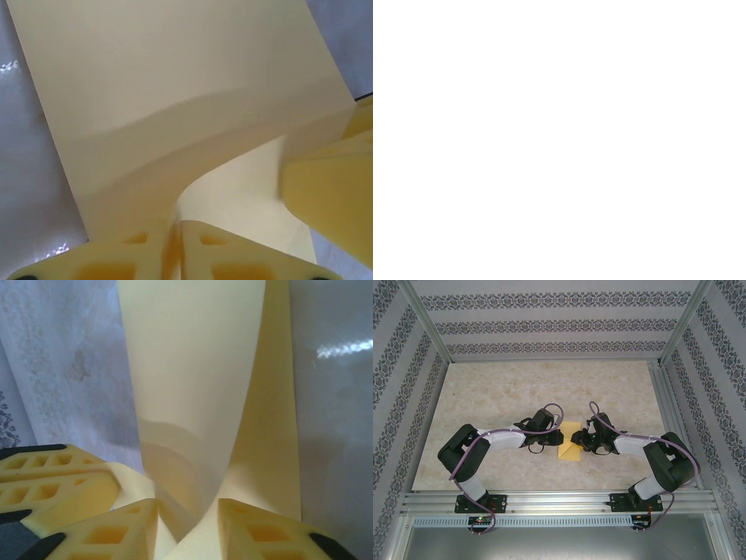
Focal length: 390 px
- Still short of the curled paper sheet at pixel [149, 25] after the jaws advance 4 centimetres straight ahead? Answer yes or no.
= yes
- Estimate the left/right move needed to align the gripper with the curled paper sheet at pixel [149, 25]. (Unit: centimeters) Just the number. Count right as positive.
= -0.9
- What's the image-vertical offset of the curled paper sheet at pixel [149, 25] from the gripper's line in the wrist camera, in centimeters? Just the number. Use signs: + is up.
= 3.8
